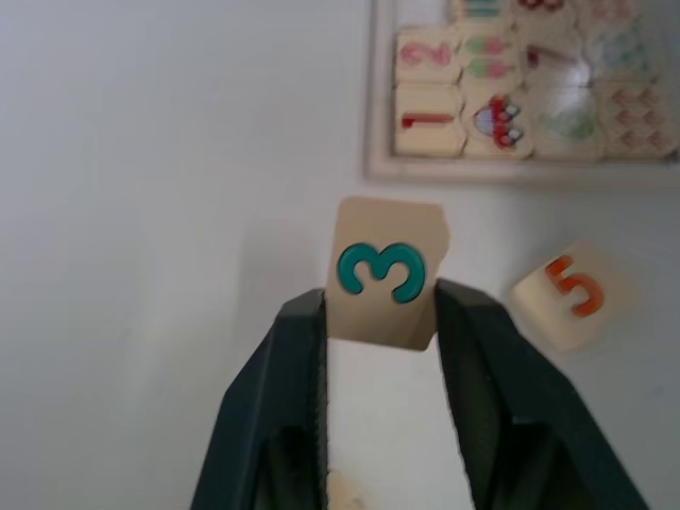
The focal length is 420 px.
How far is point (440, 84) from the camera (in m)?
0.18
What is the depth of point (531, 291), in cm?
14.4
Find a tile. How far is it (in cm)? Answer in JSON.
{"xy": [428, 130], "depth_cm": 16.9}
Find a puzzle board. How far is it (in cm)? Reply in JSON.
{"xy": [492, 90], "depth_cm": 17.7}
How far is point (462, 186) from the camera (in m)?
0.17
